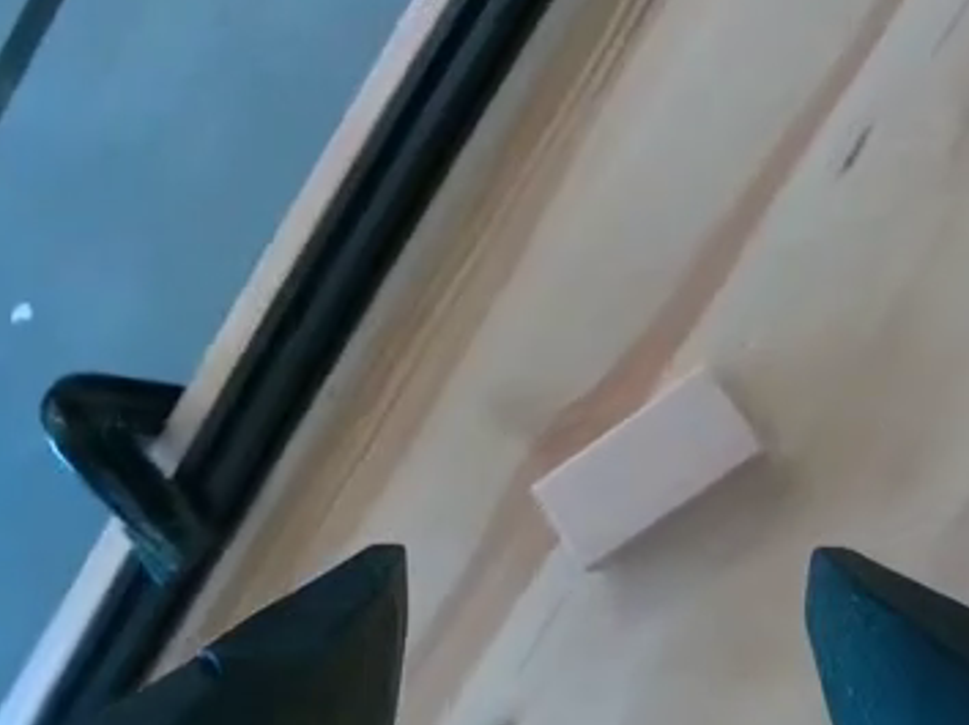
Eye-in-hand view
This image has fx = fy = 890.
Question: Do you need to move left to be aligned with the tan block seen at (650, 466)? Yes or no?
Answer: no

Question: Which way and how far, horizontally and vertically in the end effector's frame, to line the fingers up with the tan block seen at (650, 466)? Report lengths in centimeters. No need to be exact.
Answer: right: 2cm; down: 4cm

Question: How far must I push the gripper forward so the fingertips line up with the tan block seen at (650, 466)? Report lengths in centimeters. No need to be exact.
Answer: 13cm

